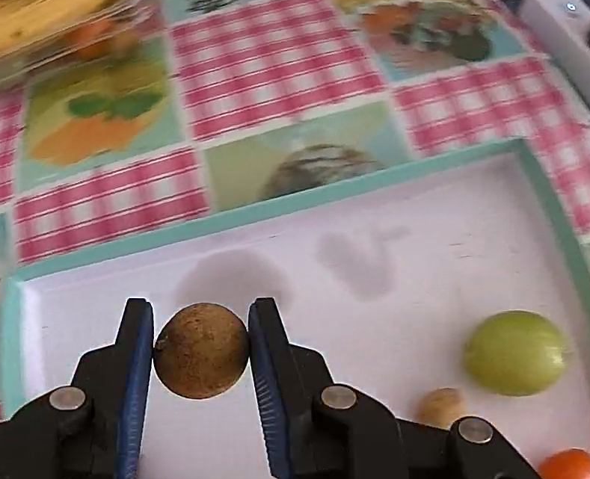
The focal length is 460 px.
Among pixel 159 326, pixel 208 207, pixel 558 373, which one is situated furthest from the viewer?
pixel 208 207

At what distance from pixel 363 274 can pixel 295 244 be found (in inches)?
1.50

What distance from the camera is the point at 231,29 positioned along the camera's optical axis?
297mm

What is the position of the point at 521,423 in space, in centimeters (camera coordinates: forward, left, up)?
(19.4, -11.5, -9.0)

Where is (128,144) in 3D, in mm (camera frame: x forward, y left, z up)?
(256, 98, 56)

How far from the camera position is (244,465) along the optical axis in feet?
0.634

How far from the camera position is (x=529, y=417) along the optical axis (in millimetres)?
195

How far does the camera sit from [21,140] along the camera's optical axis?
0.264 meters

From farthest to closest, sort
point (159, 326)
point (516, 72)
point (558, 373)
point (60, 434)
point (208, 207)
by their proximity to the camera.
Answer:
point (516, 72) > point (208, 207) > point (159, 326) > point (558, 373) > point (60, 434)

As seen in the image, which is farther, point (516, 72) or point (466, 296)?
point (516, 72)

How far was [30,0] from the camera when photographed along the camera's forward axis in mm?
243

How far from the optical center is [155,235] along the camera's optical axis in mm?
212

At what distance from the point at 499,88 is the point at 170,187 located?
8.30 inches

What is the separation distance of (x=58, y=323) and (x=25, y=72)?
19.2 cm

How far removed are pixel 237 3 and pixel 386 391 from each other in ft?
0.928

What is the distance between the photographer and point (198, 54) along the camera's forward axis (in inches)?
11.23

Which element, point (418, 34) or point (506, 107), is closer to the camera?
point (506, 107)

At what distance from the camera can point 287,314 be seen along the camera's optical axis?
0.723 feet

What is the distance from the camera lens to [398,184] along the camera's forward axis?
227mm

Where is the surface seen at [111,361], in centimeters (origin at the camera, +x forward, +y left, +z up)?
(8.7, 3.7, -2.6)

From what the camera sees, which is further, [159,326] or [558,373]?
[159,326]

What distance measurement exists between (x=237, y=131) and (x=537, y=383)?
0.205 meters

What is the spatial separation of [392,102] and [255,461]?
0.671 feet
